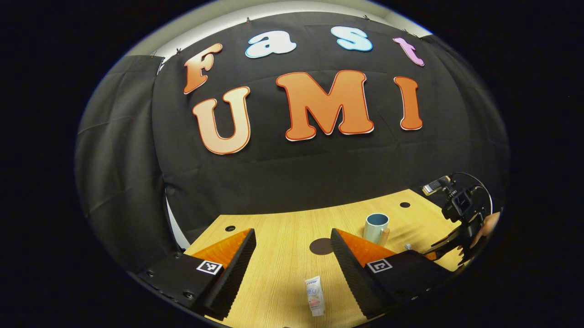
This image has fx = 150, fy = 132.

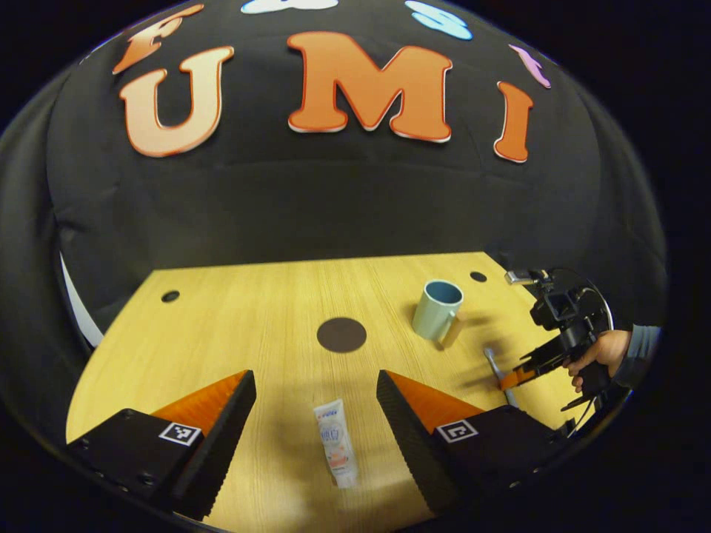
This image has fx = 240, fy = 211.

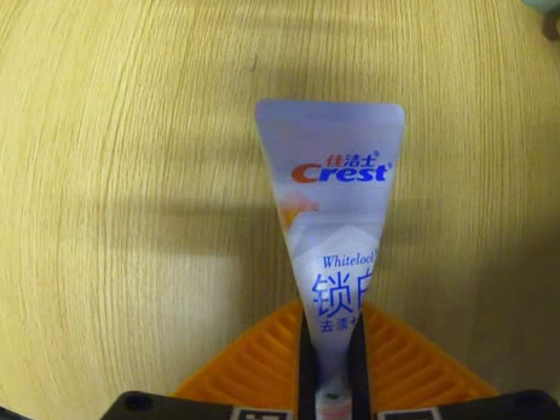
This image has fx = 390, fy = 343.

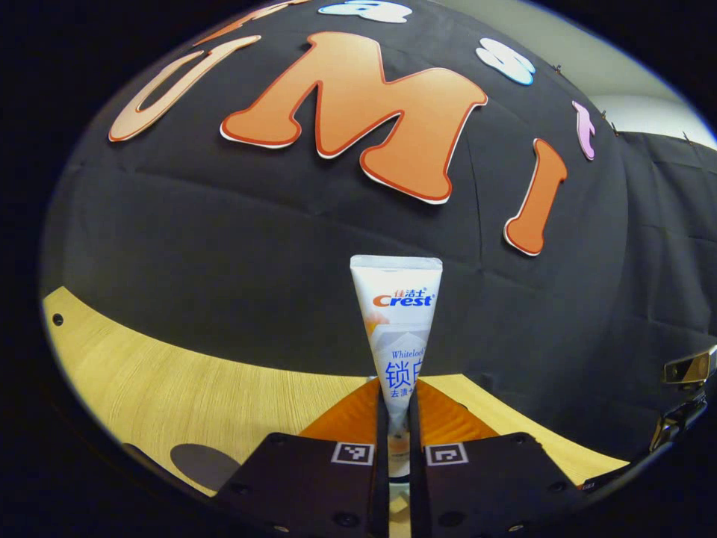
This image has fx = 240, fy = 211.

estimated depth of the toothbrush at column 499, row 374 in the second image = 32.9cm.
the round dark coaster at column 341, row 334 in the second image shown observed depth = 42.1cm.
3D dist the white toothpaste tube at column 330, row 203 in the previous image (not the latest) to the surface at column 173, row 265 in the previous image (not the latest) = 11.9cm.
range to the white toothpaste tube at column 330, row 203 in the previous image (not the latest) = 12.4cm.
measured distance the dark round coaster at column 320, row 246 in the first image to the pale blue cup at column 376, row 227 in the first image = 19.5cm.
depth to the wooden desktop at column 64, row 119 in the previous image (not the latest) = 20.7cm.
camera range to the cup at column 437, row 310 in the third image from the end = 38.8cm.
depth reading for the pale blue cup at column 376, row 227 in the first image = 33.8cm.
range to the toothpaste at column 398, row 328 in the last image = 8.3cm.
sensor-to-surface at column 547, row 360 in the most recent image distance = 55.2cm.
